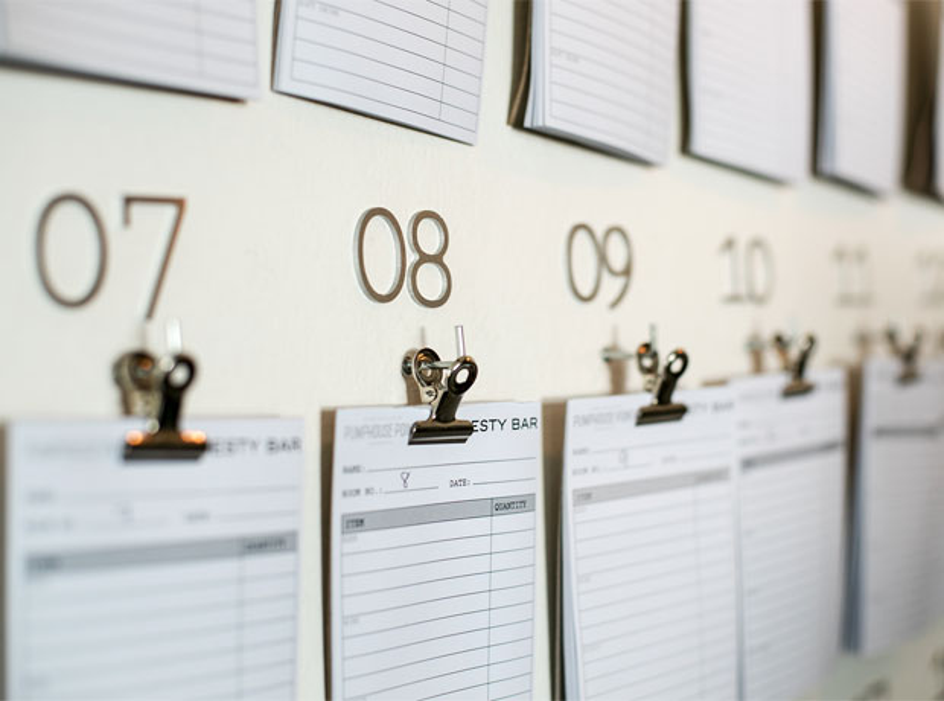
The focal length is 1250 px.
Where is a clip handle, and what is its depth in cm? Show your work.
Location: (174, 392)
Opposite edges: (163, 430), (184, 355)
Span in the image = sqrt((184 - 163)**2 + (430 - 355)**2) = 78 px
Physical span ~ 3.1 cm
Depth = focal length * physical span / span in the image = 1250 * 3.1 / 78 = 49.7 cm
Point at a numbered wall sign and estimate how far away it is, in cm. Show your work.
Location: (101, 244)
Opposite edges: (37, 259), (180, 227)
Span in the image = sqrt((180 - 37)**2 + (259 - 227)**2) = 147 px
Physical span ~ 5.7 cm
Depth = focal length * physical span / span in the image = 1250 * 5.7 / 147 = 48.5 cm
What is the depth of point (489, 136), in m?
0.632
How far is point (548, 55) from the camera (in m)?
0.629
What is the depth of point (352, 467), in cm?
55.0
